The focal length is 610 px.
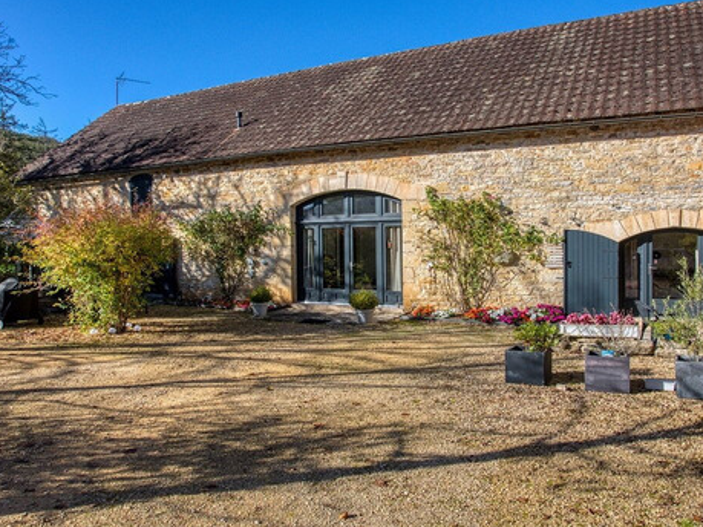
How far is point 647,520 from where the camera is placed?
124 inches

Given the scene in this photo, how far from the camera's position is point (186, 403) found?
6.01 m

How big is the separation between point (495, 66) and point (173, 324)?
27.4 ft

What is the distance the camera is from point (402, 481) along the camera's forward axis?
386 cm

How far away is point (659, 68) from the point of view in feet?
34.1

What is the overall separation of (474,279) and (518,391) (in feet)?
17.6

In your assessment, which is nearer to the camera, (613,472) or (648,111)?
(613,472)

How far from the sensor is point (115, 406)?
600 centimetres

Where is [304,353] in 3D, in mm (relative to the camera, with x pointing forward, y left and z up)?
(8527, 629, -1222)

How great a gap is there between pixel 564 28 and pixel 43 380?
12.0m

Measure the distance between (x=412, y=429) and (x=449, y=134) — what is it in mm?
7366

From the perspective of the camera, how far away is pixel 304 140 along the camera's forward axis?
13210 millimetres

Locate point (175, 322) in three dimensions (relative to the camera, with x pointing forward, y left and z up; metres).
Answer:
(12.13, 3.32, -1.12)

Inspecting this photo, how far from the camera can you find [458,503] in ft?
11.5

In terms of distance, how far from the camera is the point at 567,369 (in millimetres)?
6799

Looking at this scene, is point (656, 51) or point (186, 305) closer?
point (656, 51)

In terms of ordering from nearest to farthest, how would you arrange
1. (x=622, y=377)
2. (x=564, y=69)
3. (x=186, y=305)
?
(x=622, y=377) < (x=564, y=69) < (x=186, y=305)

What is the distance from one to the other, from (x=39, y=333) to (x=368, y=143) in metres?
6.79

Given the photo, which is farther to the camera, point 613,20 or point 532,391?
point 613,20

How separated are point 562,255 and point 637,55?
420 centimetres

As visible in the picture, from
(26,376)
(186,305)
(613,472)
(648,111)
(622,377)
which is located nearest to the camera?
(613,472)

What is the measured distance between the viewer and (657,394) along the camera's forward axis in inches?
221

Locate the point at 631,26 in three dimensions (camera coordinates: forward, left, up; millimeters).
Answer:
(12106, -5800, 4901)
